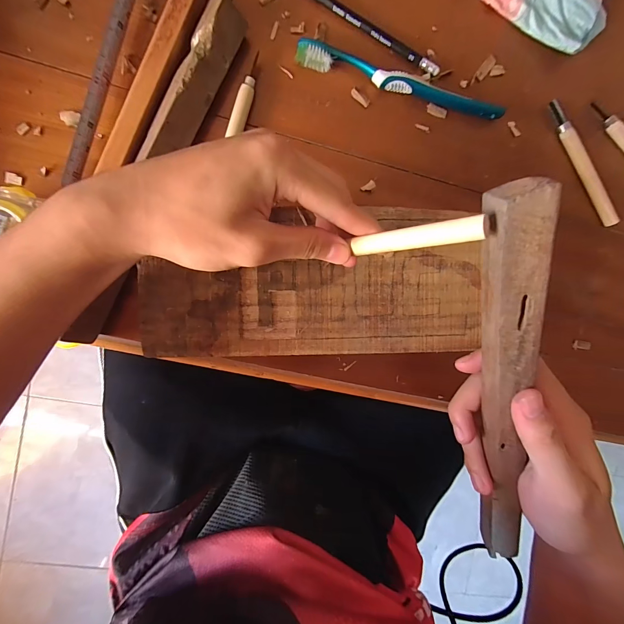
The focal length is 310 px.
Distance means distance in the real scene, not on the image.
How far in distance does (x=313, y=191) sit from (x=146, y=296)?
0.143 m

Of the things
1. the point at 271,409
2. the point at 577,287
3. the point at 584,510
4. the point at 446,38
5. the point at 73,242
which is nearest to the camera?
the point at 73,242

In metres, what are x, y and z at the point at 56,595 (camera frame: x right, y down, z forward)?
(-0.812, 0.901, 0.987)

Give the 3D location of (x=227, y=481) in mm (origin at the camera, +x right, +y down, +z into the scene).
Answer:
(-98, 198, 364)

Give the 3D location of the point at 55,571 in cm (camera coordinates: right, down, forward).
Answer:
(-81.7, 82.6, 99.1)

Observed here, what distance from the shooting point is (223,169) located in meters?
0.147

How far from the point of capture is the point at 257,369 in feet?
0.915

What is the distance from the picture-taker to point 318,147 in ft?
0.889

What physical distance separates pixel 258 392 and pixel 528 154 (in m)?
0.378

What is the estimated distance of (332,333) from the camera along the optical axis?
240 millimetres

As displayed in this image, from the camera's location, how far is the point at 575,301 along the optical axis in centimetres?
30.9

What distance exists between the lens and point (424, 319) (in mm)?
249

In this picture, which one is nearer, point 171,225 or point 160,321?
point 171,225

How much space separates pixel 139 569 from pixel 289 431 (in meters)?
0.203

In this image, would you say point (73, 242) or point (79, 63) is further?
point (79, 63)

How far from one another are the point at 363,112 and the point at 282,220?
13.3 centimetres

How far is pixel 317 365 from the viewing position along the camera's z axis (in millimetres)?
283

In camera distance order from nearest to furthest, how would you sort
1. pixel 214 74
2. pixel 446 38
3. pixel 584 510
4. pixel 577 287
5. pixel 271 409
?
pixel 584 510 < pixel 214 74 < pixel 446 38 < pixel 577 287 < pixel 271 409

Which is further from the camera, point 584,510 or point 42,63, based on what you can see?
point 42,63

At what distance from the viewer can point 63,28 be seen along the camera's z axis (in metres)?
0.243

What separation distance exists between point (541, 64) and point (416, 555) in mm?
548

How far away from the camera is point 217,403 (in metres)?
0.370

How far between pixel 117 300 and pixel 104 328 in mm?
26
